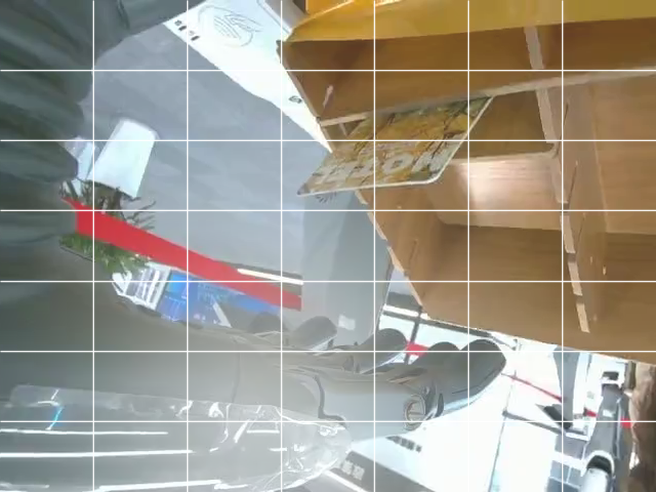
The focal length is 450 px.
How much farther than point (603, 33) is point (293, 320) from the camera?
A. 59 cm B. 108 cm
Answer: B
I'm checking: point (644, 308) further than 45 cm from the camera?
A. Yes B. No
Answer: B
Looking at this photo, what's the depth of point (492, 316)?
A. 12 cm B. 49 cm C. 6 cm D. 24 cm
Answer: D
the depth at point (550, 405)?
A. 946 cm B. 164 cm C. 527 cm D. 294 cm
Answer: D
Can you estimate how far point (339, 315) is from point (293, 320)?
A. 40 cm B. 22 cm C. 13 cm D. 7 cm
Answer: C
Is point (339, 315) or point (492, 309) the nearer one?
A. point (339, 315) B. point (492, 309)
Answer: B
